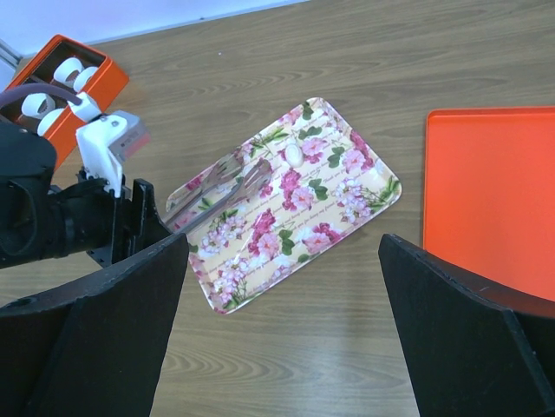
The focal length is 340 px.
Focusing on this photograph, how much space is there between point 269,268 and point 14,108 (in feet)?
2.197

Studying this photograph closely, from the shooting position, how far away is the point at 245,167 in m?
0.523

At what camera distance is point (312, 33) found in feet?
1.944

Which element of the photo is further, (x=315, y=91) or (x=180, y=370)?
(x=315, y=91)

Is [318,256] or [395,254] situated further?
[318,256]

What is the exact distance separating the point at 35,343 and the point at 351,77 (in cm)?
55.0

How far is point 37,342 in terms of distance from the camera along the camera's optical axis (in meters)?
0.064

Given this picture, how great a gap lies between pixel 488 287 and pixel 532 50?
1.775 ft

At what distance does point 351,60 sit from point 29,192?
48.7cm

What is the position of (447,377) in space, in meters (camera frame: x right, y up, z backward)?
(0.045, -0.045, -0.092)

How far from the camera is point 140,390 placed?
4.27 inches

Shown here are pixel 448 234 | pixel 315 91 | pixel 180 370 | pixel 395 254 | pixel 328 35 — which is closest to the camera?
pixel 395 254

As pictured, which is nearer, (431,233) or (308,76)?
(431,233)

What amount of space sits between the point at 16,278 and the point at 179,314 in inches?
13.13

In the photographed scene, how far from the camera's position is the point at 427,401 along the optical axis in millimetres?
104

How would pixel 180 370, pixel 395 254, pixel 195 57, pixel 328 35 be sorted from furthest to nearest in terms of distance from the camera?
1. pixel 195 57
2. pixel 328 35
3. pixel 180 370
4. pixel 395 254

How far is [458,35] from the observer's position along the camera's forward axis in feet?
1.674

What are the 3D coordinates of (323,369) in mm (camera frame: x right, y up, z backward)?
(50, -186, -396)

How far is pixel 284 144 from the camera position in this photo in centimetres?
51.9

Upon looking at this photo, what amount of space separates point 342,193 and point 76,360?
1.358ft

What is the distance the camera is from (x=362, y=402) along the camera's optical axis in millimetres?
374

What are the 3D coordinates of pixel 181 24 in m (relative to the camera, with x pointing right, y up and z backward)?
(-0.209, 0.392, -0.706)

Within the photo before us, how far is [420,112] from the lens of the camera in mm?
480
